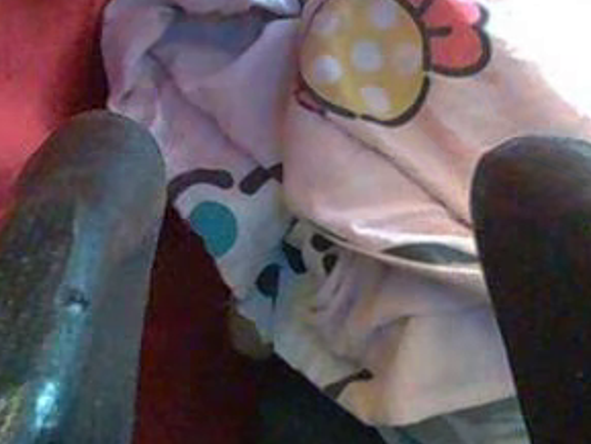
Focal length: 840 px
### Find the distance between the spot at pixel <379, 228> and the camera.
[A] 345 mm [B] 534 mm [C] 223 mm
[A] 345 mm

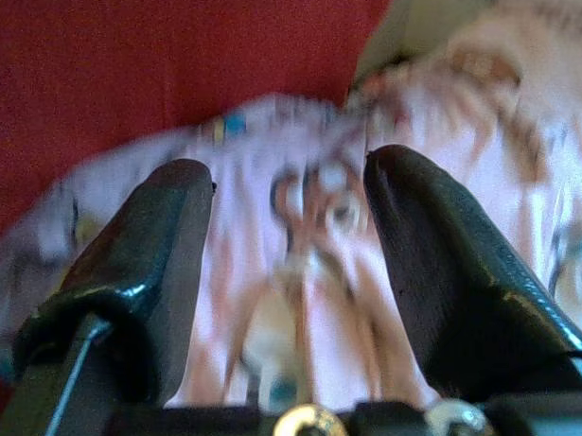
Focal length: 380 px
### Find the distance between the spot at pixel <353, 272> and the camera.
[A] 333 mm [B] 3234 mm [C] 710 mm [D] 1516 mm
[A] 333 mm

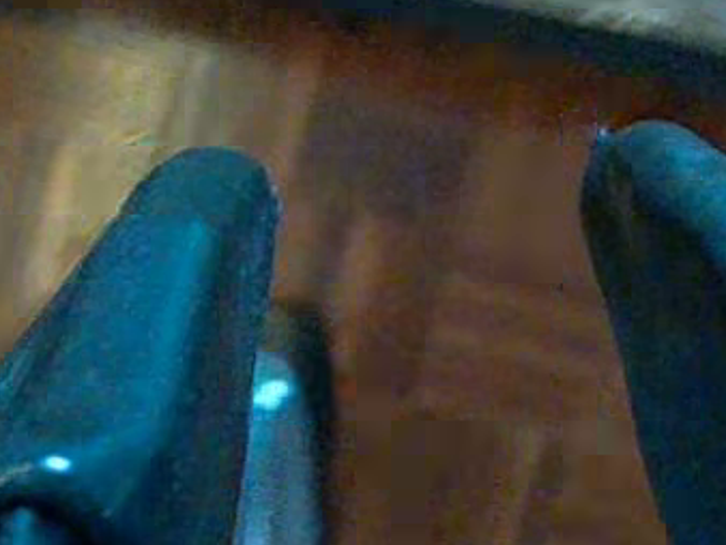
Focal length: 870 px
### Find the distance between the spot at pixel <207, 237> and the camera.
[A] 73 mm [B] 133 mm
[A] 73 mm

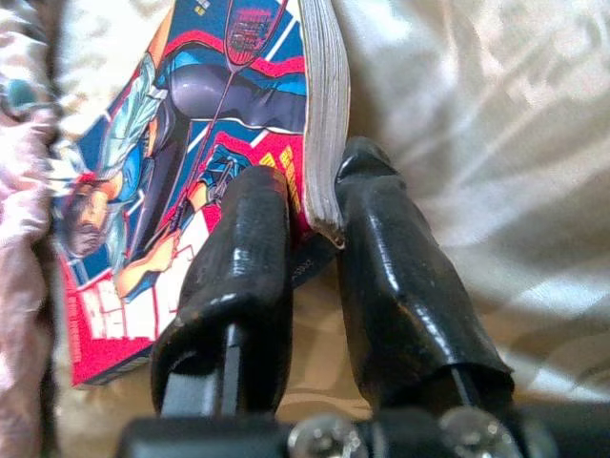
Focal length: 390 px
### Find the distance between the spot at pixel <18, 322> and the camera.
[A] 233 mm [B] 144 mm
[A] 233 mm

